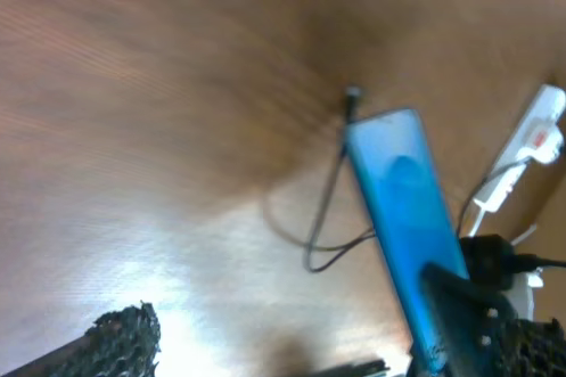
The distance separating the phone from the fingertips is 14 centimeters.
